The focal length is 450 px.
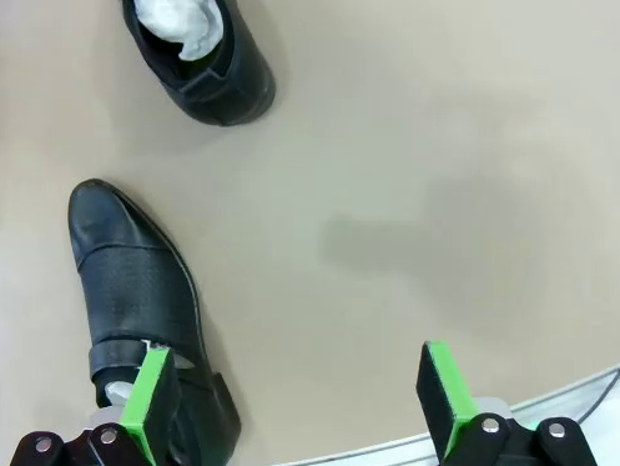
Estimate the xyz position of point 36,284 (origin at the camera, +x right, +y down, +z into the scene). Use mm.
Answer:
(-286, 55, 414)

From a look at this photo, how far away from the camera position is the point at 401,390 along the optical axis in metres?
0.36

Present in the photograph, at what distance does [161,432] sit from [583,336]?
0.35 m

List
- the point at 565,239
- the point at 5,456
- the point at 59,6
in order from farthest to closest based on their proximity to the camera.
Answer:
the point at 5,456, the point at 59,6, the point at 565,239

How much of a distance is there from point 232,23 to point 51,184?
0.26 meters

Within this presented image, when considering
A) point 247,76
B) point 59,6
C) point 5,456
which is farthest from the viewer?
point 5,456

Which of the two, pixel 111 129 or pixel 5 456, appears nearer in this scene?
pixel 111 129

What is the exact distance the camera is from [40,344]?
0.42 meters

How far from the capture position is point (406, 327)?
0.35 metres

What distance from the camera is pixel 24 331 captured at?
42.8 centimetres

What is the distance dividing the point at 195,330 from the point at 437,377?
0.28 meters

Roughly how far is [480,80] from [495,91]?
14 millimetres

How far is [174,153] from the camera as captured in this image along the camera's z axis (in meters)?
0.36

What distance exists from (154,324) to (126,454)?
0.848 feet

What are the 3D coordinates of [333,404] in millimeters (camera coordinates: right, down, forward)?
(21, 147, 373)

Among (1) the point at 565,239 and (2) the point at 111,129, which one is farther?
(2) the point at 111,129

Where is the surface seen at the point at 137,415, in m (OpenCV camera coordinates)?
(-0.041, 0.044, 0.098)

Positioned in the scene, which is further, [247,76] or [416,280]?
[416,280]

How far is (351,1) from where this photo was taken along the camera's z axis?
1.053 feet

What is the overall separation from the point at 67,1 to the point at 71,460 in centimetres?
43.6

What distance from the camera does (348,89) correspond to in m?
0.33

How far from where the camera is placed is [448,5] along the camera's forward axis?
30.8cm

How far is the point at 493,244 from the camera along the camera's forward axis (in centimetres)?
33.0
